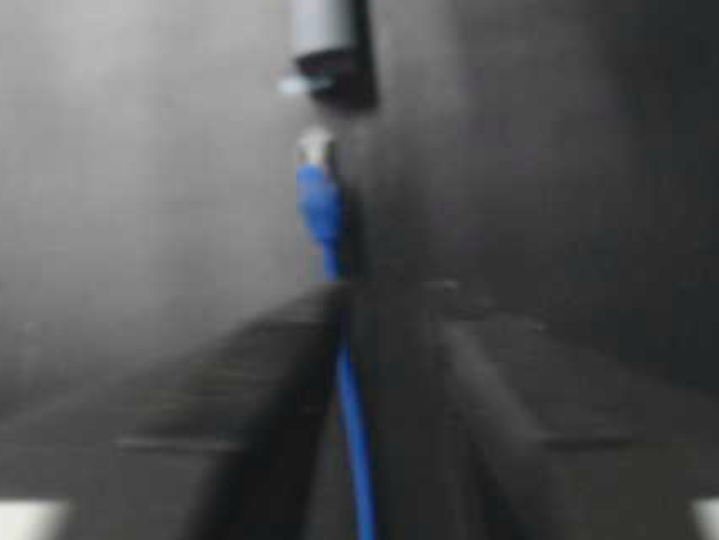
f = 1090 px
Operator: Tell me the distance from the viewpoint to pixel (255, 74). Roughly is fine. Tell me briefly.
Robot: 38 centimeters or so.
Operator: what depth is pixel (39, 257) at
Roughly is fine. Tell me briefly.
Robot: About 36 centimeters.
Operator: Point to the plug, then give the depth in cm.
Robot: (315, 153), 34 centimeters
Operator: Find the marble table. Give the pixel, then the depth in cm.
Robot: This photo doesn't show any marble table.
